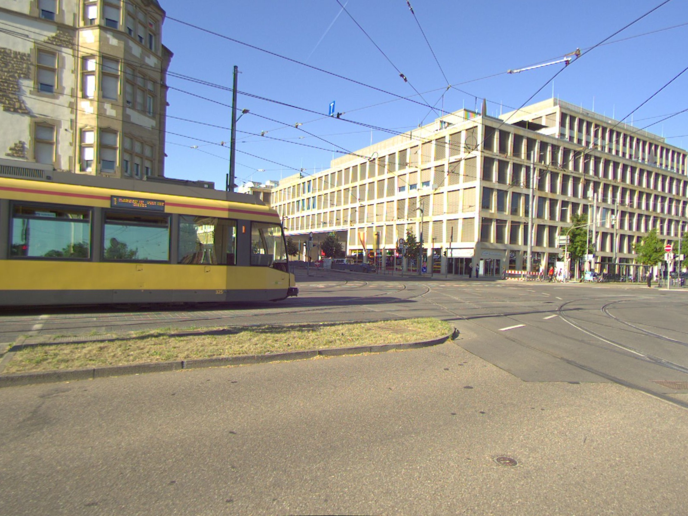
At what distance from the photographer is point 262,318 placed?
32.2 ft

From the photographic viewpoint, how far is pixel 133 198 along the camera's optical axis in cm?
1056

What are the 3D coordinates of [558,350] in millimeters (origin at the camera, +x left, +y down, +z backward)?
(-3742, 1548, -7475)

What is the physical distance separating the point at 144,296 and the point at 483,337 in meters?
8.20

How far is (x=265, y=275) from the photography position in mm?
12513

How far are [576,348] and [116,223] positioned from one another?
10.4 meters

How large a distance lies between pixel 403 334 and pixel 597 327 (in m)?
5.49

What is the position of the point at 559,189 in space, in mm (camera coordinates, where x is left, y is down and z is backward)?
(-31636, -9589, -63030)

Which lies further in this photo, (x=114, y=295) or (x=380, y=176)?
(x=380, y=176)

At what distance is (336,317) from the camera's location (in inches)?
417

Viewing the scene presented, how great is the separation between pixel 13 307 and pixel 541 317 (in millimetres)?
13728

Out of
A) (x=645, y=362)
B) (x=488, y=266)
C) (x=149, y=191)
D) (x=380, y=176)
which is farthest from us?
(x=380, y=176)

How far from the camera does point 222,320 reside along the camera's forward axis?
9.35 metres

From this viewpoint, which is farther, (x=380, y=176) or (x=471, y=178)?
(x=380, y=176)

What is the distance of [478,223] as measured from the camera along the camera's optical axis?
176 feet

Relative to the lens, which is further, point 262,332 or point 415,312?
point 415,312

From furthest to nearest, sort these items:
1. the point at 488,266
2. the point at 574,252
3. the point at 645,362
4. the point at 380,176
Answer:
1. the point at 380,176
2. the point at 488,266
3. the point at 574,252
4. the point at 645,362

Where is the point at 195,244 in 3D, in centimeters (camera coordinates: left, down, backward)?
(409, -36, -1152)

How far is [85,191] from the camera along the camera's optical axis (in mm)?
10003

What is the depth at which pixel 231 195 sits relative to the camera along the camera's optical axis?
12.1 m

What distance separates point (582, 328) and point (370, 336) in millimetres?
6027

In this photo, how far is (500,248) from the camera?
56480mm

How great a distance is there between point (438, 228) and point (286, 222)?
159ft
